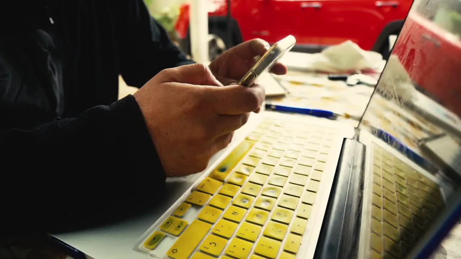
camera range to the crumpled white tissue at <345, 59>:
88.2 cm
the blue pen at <302, 110> depth estimate:
60.5 cm
the yellow key at <231, 160> depth (from camera):
42.4 cm
camera-to-point <28, 182> distance:
31.1 cm
more distant of point <241, 209> / point <283, 173>:
Point <283, 173>
straight-line distance point <241, 209> to the crumpled white tissue at <345, 59>:
68.3 cm
depth of point <75, 193>:
32.2 cm
